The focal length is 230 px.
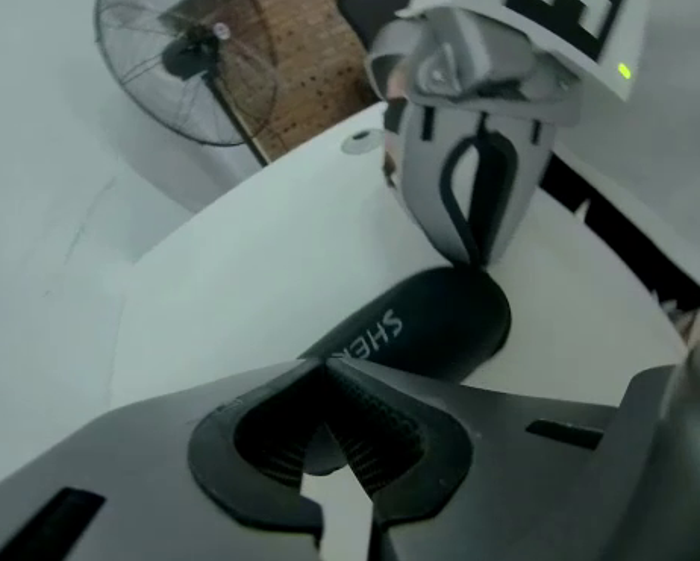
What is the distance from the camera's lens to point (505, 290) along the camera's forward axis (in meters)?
0.163

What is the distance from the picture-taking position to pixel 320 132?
1438 mm

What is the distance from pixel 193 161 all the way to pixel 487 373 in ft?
3.657

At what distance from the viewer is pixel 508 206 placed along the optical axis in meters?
0.113

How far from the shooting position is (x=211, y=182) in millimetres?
836

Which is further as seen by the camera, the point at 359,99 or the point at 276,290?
the point at 359,99

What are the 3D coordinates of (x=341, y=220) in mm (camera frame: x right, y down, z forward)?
(-8, -64, 239)

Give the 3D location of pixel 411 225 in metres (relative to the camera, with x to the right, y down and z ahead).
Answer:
(0.059, -0.051, 0.212)

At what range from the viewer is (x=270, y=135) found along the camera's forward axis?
4.359ft

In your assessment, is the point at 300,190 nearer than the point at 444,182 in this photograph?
No

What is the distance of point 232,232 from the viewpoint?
0.960 feet

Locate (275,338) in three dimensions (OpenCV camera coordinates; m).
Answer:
(-0.068, 0.055, 0.204)

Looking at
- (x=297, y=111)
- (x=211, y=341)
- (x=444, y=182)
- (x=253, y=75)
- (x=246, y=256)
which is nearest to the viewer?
(x=444, y=182)

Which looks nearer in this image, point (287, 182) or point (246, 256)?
point (246, 256)

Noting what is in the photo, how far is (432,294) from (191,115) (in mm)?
809

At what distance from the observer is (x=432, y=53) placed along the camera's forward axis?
6.2 cm

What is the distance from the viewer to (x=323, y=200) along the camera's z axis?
0.261 meters

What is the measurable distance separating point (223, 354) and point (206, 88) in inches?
36.68

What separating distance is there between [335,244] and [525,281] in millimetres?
169

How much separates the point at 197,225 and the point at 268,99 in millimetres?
804

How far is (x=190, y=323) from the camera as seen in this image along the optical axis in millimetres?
243

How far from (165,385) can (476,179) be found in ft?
1.181

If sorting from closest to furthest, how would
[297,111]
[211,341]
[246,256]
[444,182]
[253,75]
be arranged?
1. [444,182]
2. [211,341]
3. [246,256]
4. [253,75]
5. [297,111]
